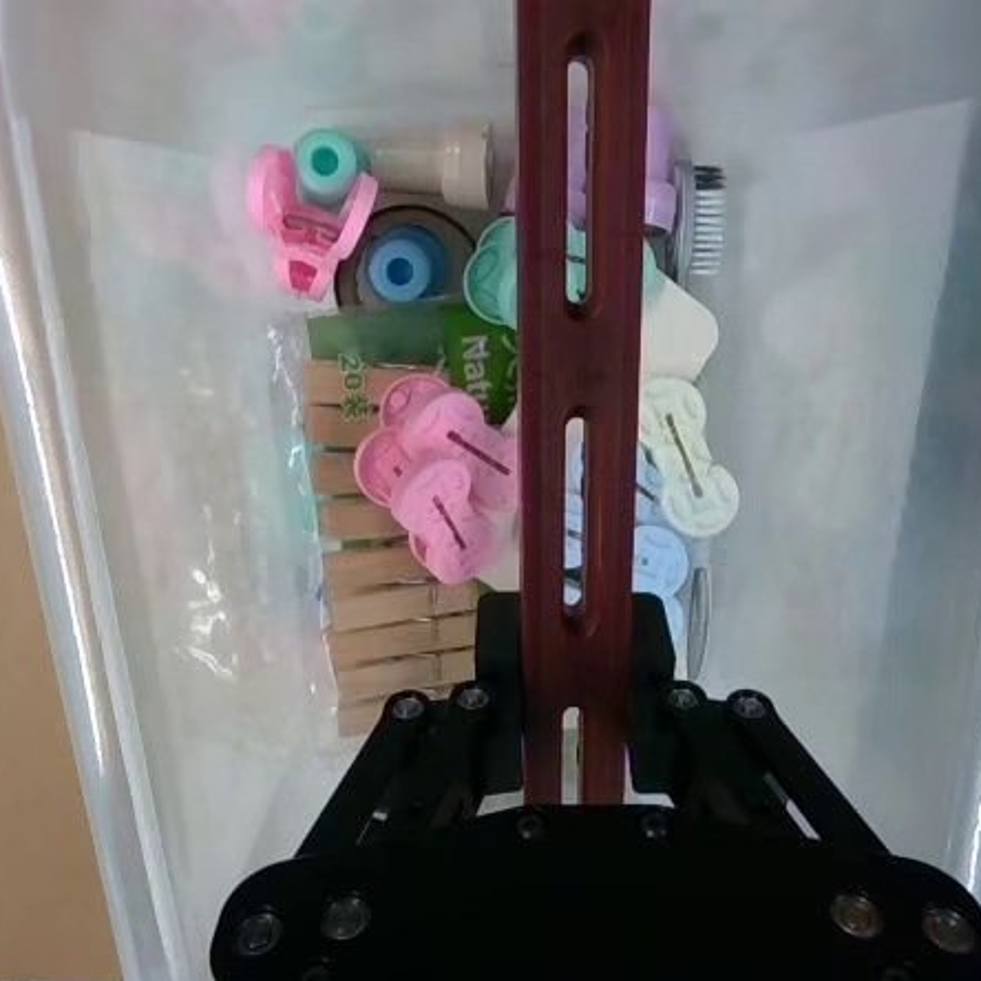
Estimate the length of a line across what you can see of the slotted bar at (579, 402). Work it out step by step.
Actual size ≈ 1.9 cm
Endpoints: (522, 402), (637, 402)
Size in pixels = 637 − 522 = 115 px
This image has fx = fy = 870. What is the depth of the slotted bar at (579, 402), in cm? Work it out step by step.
Depth = focal length × actual size / size in pixels = 870 × 1.9 / 115 = 14.4 cm
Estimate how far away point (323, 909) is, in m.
0.111
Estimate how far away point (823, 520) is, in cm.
30.3
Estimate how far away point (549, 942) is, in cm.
10.6
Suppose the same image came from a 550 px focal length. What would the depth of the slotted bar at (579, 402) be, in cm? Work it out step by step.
Depth = focal length × actual size / size in pixels = 550 × 1.9 / 115 = 9.1 cm
